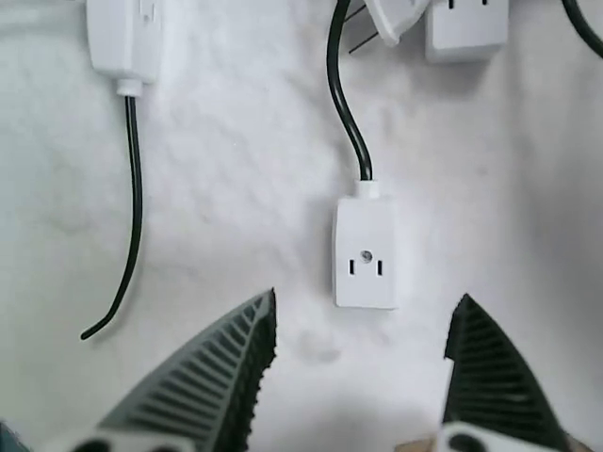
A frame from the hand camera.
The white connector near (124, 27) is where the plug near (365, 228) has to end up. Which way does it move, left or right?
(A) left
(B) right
(A)
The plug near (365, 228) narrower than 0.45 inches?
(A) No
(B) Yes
(A)
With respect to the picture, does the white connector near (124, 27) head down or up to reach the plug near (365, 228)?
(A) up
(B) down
(B)
